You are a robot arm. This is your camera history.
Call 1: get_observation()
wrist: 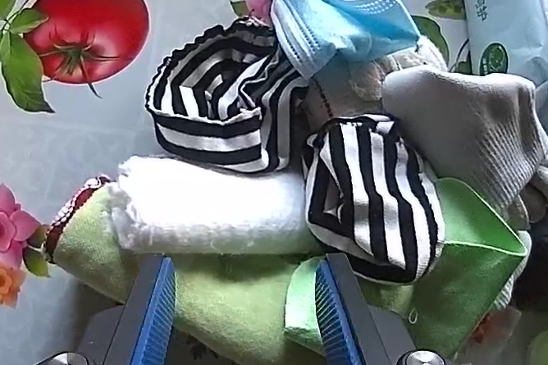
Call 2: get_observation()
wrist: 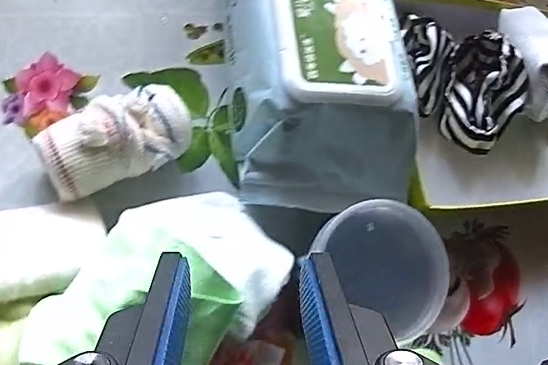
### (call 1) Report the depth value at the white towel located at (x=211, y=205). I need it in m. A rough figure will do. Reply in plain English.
It's 0.18 m away.

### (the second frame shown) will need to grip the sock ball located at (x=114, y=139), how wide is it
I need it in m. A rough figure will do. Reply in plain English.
Approximately 0.04 m.

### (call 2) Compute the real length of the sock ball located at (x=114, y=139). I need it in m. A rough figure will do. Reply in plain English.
Around 0.08 m long.

